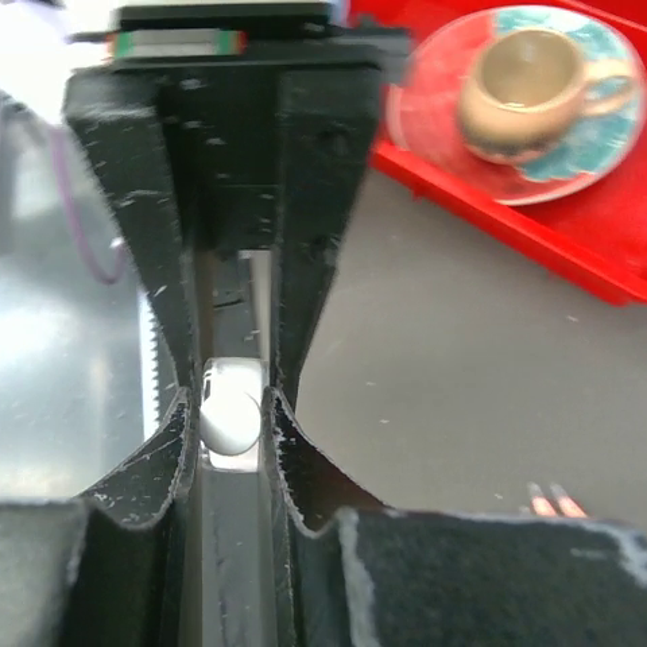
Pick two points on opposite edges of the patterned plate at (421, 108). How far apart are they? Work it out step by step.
True span ≈ 22.4 cm
Opposite edges: (423, 41), (626, 154)
Apparent span = √((626 − 423)² + (154 − 41)²) = 232 px
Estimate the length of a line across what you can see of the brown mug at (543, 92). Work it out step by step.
True span ≈ 9.6 cm
Opposite edges: (508, 33), (566, 131)
Apparent span = √((566 − 508)² + (131 − 33)²) = 114 px
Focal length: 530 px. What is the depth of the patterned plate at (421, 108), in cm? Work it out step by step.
Distance = focal length × true span ÷ apparent span = 530 × 22.4 ÷ 232 = 51.2 cm
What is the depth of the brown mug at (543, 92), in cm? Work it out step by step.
Distance = focal length × true span ÷ apparent span = 530 × 9.6 ÷ 114 = 44.6 cm
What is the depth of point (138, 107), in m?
0.110
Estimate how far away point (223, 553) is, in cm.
48.9
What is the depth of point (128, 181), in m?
0.125
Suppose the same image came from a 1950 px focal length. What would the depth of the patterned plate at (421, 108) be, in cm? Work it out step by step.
Distance = focal length × true span ÷ apparent span = 1950 × 22.4 ÷ 232 = 188.3 cm
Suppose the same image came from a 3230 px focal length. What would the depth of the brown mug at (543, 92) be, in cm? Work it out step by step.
Distance = focal length × true span ÷ apparent span = 3230 × 9.6 ÷ 114 = 272.0 cm
